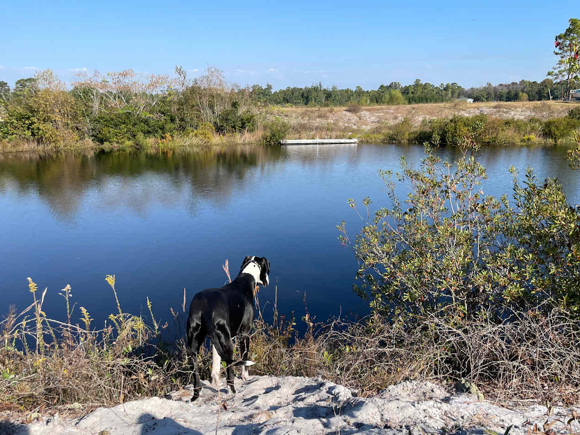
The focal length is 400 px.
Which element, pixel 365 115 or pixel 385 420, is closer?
pixel 385 420

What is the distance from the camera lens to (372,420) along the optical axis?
2724 millimetres

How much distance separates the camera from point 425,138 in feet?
108

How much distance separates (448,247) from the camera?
4306 millimetres

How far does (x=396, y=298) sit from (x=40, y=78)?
101 ft

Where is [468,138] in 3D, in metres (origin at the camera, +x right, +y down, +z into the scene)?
(2.30, -1.03, 5.16)

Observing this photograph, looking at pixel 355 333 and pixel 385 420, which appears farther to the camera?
pixel 355 333

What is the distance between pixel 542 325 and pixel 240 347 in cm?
284

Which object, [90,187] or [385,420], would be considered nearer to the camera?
[385,420]

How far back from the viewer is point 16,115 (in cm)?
2578

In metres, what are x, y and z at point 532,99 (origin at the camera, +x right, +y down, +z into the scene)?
(39.74, -19.27, 65.43)

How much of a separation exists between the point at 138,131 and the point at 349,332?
27966 mm

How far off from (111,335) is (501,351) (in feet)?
15.2

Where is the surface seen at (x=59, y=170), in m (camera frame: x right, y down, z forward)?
(-10.96, -2.23, 18.91)

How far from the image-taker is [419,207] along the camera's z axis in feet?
15.8

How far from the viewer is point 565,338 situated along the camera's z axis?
3.34 meters

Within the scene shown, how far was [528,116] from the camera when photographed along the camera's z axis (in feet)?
132

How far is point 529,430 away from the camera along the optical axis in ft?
7.18

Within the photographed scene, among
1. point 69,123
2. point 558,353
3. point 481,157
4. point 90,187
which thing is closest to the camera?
point 558,353

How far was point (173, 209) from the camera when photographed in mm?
12919

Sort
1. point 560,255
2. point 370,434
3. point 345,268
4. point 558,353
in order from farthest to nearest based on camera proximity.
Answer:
point 345,268
point 560,255
point 558,353
point 370,434

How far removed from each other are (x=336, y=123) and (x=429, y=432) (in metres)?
41.4

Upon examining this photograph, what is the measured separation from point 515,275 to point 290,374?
238cm
